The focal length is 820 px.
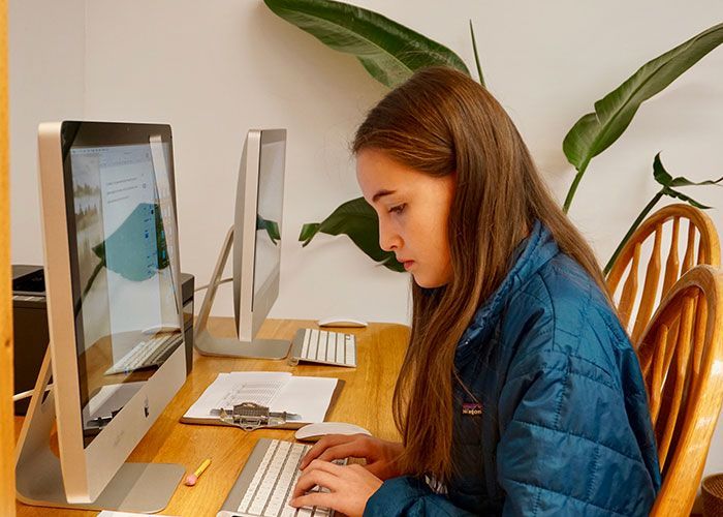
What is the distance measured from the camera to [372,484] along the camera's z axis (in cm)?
106

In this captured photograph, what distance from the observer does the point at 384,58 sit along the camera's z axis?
7.68 ft

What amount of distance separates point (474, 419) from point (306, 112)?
1654 millimetres

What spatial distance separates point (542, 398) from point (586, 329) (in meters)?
0.11

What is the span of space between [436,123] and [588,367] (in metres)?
0.36

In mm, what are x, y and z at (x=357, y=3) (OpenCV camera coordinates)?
(-11, -769, 2479)

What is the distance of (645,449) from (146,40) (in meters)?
2.06

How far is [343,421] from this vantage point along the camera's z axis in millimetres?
1415

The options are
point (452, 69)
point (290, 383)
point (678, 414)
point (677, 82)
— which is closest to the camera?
point (678, 414)

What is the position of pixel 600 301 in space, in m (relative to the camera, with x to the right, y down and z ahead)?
(0.29, 0.05, 0.98)

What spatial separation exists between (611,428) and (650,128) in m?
1.84

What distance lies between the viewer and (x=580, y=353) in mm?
894

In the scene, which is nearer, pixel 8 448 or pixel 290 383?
pixel 8 448

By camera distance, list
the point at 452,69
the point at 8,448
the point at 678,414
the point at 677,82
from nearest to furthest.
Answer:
the point at 8,448
the point at 678,414
the point at 452,69
the point at 677,82

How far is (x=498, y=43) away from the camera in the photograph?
98.0 inches

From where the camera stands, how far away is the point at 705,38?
7.27 feet

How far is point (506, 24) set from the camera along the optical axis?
2.48 metres

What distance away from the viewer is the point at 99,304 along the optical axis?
3.00ft

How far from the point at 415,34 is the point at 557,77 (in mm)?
483

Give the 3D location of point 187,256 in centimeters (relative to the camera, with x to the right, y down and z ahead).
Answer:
(-56, 0, 263)

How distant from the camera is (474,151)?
40.5 inches

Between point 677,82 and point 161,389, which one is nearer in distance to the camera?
point 161,389
